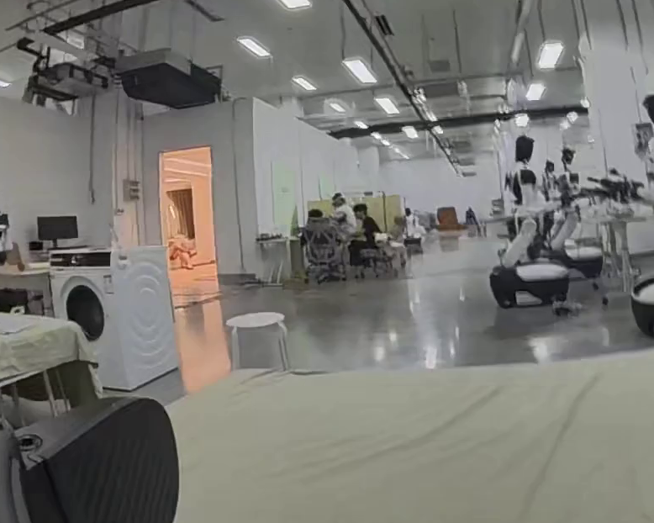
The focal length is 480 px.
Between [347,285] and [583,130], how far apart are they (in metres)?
5.307

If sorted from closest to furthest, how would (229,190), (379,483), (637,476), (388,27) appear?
(637,476), (379,483), (229,190), (388,27)

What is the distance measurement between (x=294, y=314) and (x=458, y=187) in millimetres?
4735

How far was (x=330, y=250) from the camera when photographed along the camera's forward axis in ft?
25.227

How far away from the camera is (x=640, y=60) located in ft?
16.847

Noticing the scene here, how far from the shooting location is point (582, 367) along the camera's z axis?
1.125 m

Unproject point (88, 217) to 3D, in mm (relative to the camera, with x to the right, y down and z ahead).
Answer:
(-4212, -596, 7868)

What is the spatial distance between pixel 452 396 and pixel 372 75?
8.622 metres

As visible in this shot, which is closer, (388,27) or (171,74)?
(171,74)

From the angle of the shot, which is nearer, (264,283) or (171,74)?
(171,74)

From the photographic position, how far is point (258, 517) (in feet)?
2.268

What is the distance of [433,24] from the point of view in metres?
8.823

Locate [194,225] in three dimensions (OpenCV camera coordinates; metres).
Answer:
(-2.417, -0.579, 8.577)

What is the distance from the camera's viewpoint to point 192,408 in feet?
4.022

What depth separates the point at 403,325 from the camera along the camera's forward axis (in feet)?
13.986

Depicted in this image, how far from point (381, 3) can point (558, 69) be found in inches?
148.02

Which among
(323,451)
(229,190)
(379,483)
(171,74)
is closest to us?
(379,483)

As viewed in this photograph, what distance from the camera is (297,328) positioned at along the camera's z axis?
473.6 centimetres

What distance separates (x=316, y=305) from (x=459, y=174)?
4.372 metres

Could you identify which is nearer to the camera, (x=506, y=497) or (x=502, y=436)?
(x=506, y=497)

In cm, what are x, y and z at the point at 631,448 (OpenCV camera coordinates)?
(48.6, 34.5, 66.4)

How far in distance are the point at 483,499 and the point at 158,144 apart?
8.735m

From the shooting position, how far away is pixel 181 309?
5.987 m
